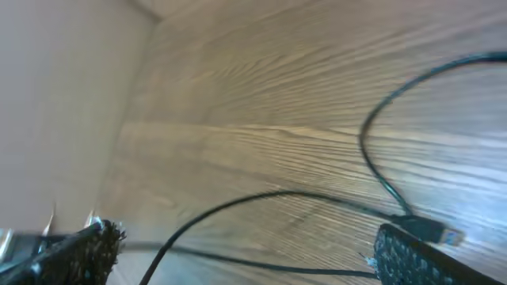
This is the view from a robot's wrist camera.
What's the distance from the claw tips to the silvery USB plug near <445, 234>? No need to be exact.

about 20 centimetres

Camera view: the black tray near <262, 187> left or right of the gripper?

no black tray visible

